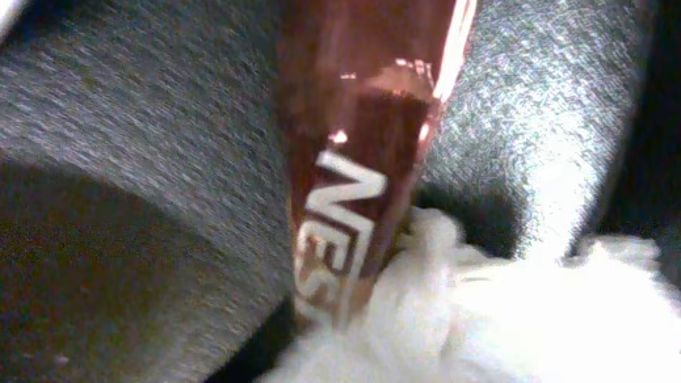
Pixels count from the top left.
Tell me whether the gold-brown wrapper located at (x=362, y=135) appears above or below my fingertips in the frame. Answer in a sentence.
In the frame, the gold-brown wrapper located at (x=362, y=135) is above the fingertips.

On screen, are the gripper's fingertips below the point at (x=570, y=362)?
No.

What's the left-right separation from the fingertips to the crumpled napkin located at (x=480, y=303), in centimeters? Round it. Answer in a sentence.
Relative to the jaws, the side-to-side position of the crumpled napkin located at (x=480, y=303) is 2 cm to the right.

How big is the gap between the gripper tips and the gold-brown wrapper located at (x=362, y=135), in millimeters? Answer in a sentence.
The gap between the jaw tips and the gold-brown wrapper located at (x=362, y=135) is about 48 mm.

